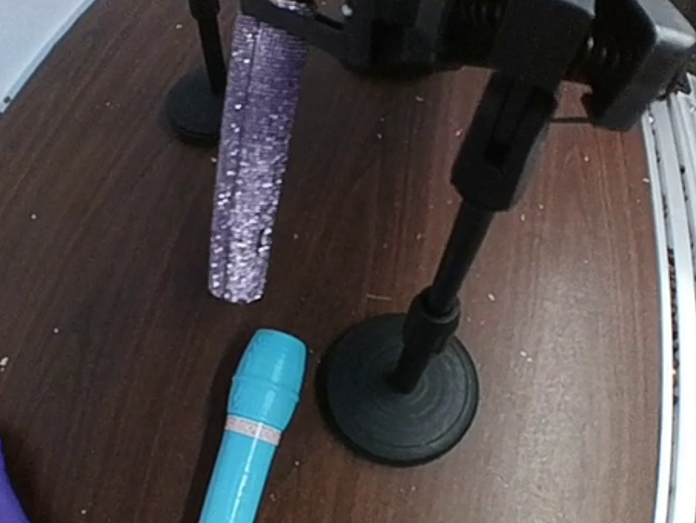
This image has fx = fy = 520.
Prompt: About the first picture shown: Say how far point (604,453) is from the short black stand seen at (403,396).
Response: approx. 161 mm

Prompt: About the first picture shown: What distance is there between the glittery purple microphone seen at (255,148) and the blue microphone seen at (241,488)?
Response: approx. 199 mm

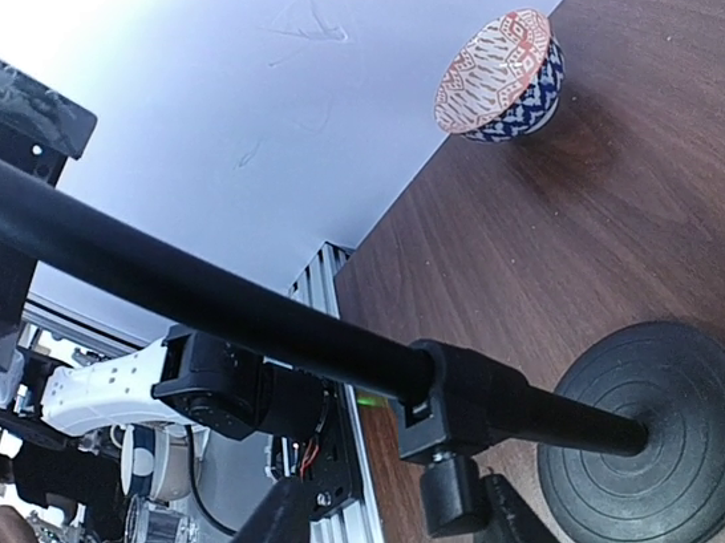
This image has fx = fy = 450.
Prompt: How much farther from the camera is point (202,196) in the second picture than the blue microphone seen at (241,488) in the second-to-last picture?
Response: 208 mm

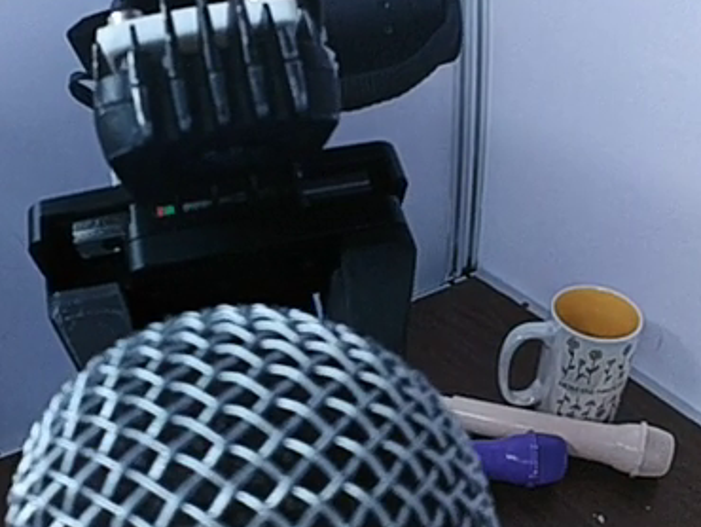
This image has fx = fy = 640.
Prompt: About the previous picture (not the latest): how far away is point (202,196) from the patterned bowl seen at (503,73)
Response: approx. 353 mm

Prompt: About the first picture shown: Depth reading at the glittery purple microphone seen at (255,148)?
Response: approx. 270 mm

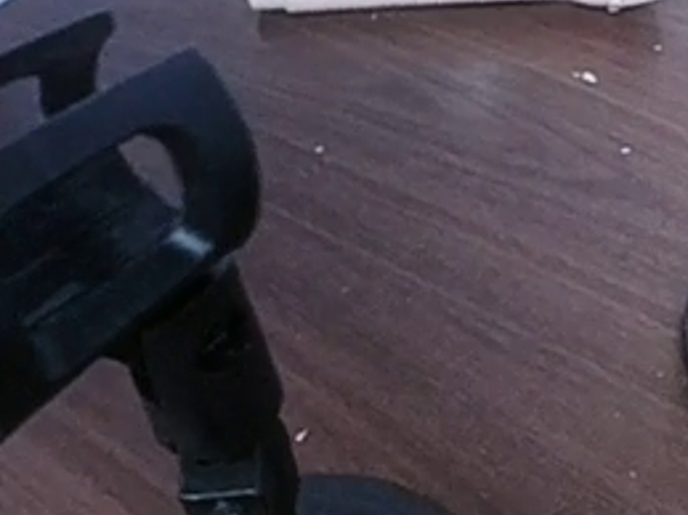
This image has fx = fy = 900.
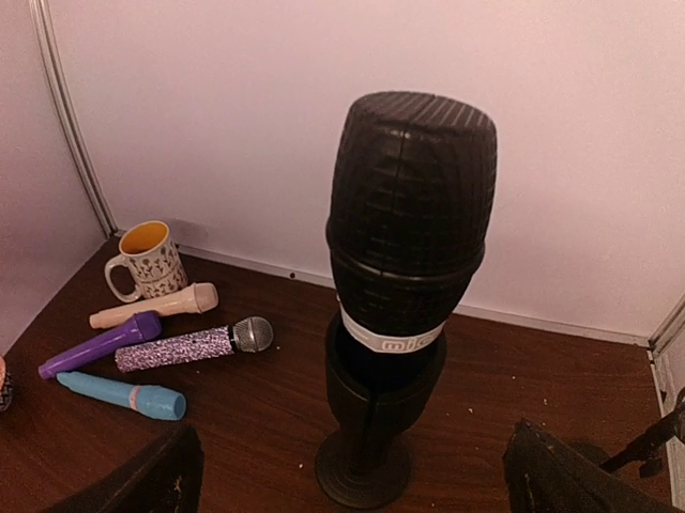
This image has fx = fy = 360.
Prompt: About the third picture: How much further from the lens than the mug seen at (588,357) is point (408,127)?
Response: approx. 226 mm

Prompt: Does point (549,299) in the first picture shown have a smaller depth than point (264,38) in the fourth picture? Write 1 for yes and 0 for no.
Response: 1

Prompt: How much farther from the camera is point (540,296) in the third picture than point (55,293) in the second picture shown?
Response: 251 mm

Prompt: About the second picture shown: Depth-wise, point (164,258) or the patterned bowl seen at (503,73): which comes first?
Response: point (164,258)

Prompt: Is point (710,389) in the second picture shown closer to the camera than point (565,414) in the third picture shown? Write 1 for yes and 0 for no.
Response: 1

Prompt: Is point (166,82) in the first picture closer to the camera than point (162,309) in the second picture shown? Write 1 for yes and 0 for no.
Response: 0

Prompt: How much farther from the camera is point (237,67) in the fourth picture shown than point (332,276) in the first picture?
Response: 76 mm

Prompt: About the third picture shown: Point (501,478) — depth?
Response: approx. 517 mm

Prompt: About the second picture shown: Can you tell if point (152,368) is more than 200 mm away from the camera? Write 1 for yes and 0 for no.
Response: 1

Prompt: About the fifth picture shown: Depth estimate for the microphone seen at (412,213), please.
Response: approx. 78 mm

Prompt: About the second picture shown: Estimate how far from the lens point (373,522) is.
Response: approx. 294 mm

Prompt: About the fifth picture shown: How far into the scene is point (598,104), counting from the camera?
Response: approx. 323 mm

